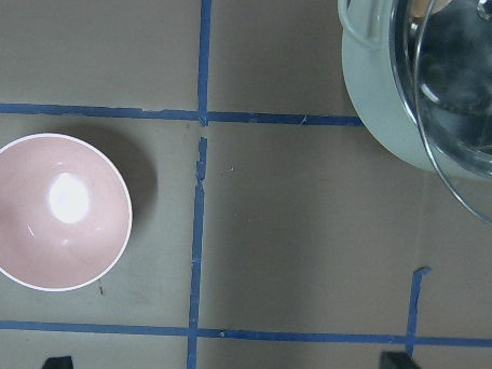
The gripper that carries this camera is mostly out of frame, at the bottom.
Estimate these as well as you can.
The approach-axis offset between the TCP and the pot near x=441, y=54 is 319mm.
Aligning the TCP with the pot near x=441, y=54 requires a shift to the right.
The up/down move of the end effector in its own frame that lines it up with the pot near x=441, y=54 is 146mm up.
